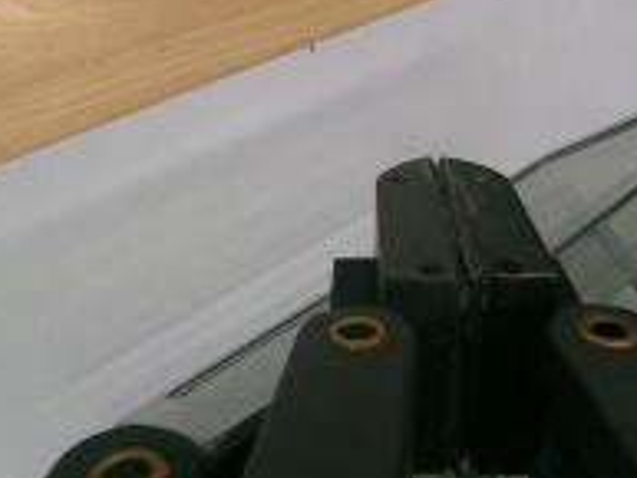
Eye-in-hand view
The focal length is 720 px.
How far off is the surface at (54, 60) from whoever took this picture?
I'd estimate 32.8 cm.
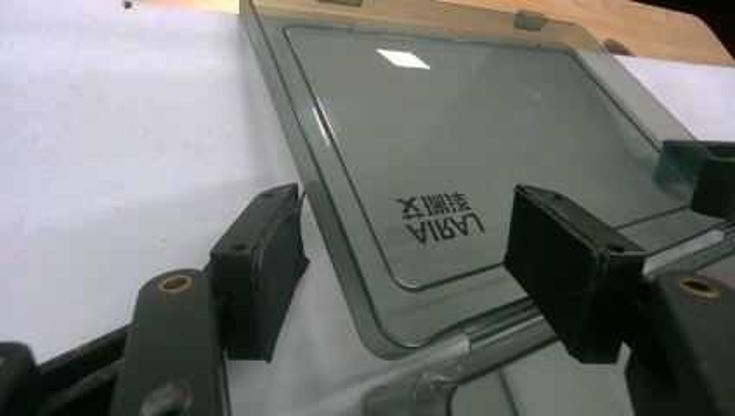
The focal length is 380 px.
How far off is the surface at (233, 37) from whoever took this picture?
I'd estimate 13.0 cm.
